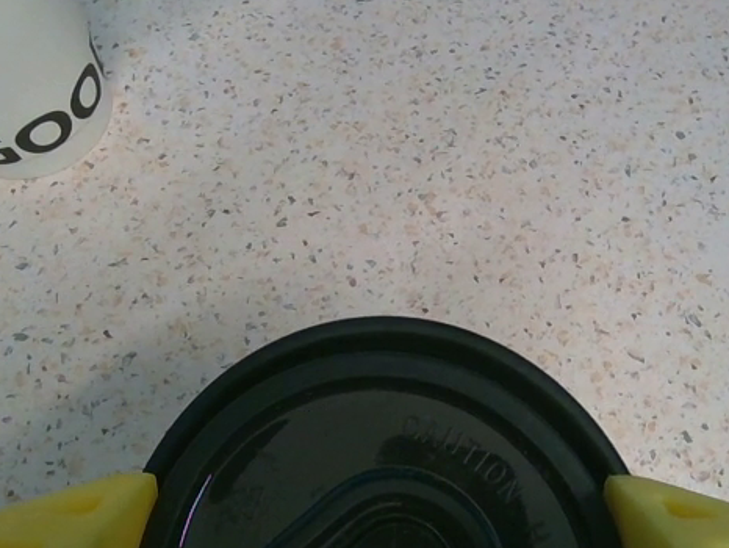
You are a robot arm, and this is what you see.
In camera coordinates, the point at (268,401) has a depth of 0.100 m.
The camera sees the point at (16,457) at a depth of 0.192 m.
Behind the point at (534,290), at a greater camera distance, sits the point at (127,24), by 0.042 m.
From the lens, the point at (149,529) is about 0.089 m away.
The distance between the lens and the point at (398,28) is 0.258 m.
